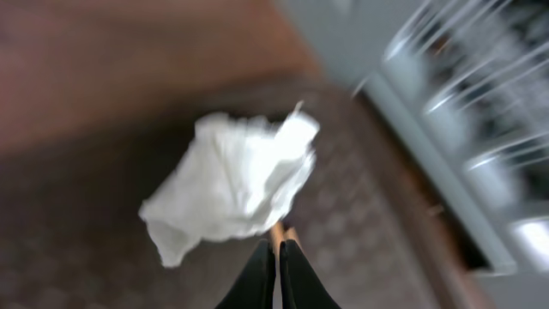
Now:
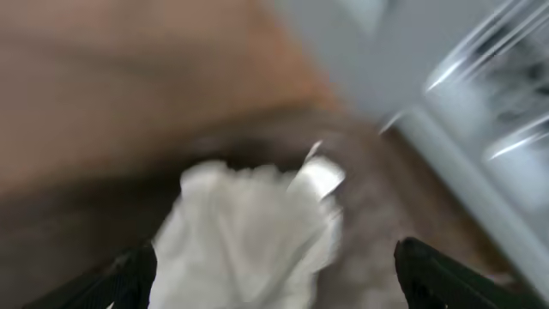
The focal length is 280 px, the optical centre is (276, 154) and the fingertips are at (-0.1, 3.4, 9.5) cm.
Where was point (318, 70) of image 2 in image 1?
[304, 45]
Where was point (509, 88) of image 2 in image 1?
[437, 58]
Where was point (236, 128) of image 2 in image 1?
[236, 89]
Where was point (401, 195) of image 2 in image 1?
[363, 145]
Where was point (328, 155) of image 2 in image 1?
[308, 112]
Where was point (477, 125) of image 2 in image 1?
[417, 88]
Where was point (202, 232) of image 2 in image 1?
[211, 165]
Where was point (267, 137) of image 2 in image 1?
[261, 96]
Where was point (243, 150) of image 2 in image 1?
[242, 105]
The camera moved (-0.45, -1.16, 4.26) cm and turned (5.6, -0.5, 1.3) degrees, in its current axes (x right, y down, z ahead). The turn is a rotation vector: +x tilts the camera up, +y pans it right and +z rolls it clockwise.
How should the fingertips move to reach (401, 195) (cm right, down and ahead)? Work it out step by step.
In image 1: (363, 145)
Lens distortion: small
Corrected for the turn = (363, 145) rotated by (-5.6, 0.5, -1.3) degrees = (366, 170)
Disparity in x = 366 − 401 = -35 px
Pixels from centre = 366 − 276 = 90 px
Depth = (focal length × move right − pixels from centre × move ahead) / disparity = (280 × (-0.45) − 90 × 4.26) / (-35) = (-126 − 383.4) / (-35) = -509.4 / (-35) = 14.6 cm
Right of the camera = (x − centre x) × depth / focal length = (401 − 276) × 14.6 / 280 = 6.5 cm
Down from the camera = (y − centre y) × depth / focal length = (195 − 154) × 14.6 / 280 = 2.1 cm
From the fingertips = (right, down, depth) − fingertips = (6.5, 2.1, 14.6) − (-0.1, 3.4, 9.5) = (6.6, -1.3, 5.1) cm
If I closed now, would that point be between the fingertips? no
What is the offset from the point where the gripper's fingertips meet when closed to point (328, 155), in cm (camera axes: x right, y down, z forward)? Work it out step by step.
In image 1: (308, 112)
Lens distortion: small
Corrected for the turn = (308, 112) rotated by (-5.6, 0.5, -1.3) degrees = (310, 139)
Disparity in x = 310 − 328 = -18 px
Pixels from centre = 310 − 276 = 34 px
Depth = (focal length × move right − pixels from centre × move ahead) / disparity = (280 × (-0.45) − 34 × 4.26) / (-18) = (-126 − 144.84) / (-18) = -270.84 / (-18) = 15.0 cm
Right of the camera = (x − centre x) × depth / focal length = (328 − 276) × 15.0 / 280 = 2.8 cm
Down from the camera = (y − centre y) × depth / focal length = (155 − 154) × 15.0 / 280 = 0.1 cm
From the fingertips = (right, down, depth) − fingertips = (2.8, 0.1, 15.0) − (-0.1, 3.4, 9.5) = (2.9, -3.3, 5.5) cm
If I closed now, would that point be between the fingertips? no
